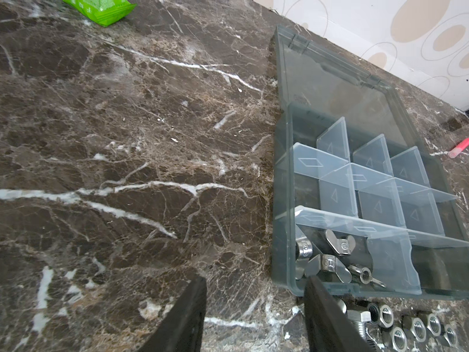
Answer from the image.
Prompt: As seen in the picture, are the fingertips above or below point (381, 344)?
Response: The fingertips appear above point (381, 344) in the picture.

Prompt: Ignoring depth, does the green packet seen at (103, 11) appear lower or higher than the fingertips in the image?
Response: In the image, the green packet seen at (103, 11) appears higher than the fingertips.

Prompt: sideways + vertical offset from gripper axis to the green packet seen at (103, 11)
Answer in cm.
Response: About 16.7 cm left and 14.3 cm up.

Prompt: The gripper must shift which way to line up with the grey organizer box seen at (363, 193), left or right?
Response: Should be right.

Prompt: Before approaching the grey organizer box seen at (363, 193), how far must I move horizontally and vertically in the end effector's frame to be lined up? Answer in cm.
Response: In the tool frame, pointing the fingers straight at the grey organizer box seen at (363, 193) calls for a shift of 16.2 cm right and 6.4 cm down.

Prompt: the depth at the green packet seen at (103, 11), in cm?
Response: Approximately 22.2 cm.

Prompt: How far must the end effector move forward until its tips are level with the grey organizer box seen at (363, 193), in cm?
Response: The grey organizer box seen at (363, 193) is 18.4 cm ahead.

